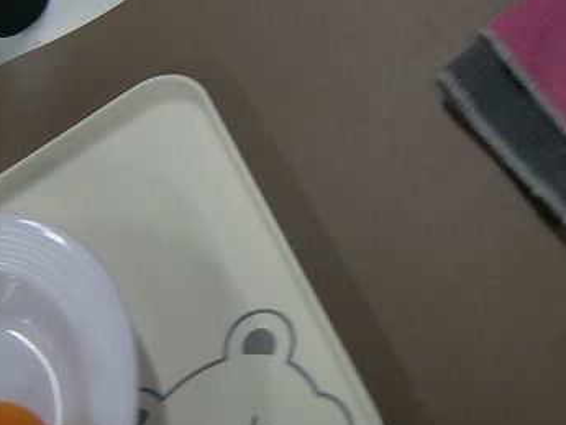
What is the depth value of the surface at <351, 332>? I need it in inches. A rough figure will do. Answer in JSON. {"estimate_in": 14}
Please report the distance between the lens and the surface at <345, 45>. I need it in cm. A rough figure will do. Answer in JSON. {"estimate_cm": 41}
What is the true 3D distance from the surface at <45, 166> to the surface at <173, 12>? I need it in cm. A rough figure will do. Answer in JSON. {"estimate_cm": 12}
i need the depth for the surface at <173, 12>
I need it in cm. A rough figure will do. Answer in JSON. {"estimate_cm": 45}
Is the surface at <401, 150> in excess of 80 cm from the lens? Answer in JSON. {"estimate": false}
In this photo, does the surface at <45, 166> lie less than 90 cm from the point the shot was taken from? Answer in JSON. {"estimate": true}
